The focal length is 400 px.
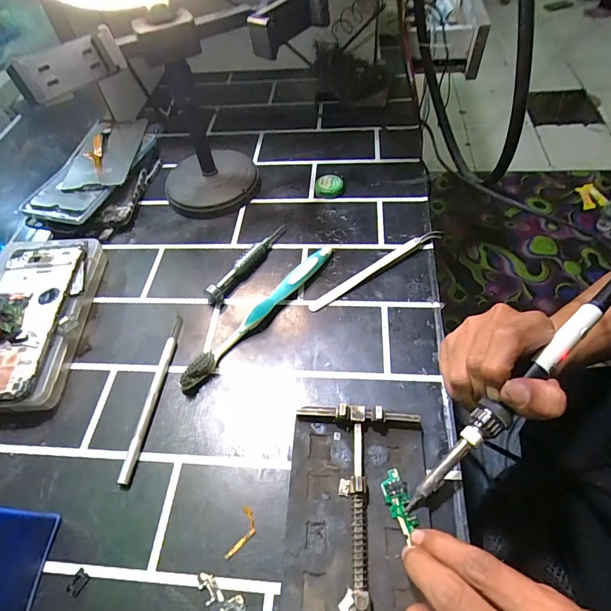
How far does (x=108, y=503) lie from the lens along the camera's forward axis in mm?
275

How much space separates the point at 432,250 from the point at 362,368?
0.147 meters

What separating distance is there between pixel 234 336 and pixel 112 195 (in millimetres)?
236

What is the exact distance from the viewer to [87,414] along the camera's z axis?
1.039 ft

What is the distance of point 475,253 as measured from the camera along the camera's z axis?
138.3 cm

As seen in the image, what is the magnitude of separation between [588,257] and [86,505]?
156.4 centimetres

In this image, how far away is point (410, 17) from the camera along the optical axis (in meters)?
0.699

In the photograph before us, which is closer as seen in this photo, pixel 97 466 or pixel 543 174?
pixel 97 466

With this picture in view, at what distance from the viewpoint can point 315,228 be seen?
1.370 feet

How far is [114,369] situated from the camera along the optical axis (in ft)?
1.106

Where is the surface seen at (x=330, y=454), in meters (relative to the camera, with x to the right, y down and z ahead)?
(0.017, 0.102, 0.275)

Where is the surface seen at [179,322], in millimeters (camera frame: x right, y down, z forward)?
(-111, 15, 355)

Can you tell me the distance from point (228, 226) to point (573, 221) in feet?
4.829

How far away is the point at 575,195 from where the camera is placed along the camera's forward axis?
5.006ft

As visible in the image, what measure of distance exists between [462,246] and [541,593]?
1326 mm

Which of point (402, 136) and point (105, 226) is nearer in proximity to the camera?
point (105, 226)

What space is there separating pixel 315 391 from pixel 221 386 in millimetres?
75

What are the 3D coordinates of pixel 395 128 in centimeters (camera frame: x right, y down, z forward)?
(11.6, -22.9, 51.8)

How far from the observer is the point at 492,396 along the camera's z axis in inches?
10.00

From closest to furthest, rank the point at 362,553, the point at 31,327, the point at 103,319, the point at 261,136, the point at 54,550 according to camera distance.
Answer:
the point at 362,553
the point at 54,550
the point at 31,327
the point at 103,319
the point at 261,136

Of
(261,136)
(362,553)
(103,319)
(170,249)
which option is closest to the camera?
(362,553)

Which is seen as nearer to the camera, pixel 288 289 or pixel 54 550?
pixel 54 550

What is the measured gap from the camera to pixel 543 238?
1408 mm
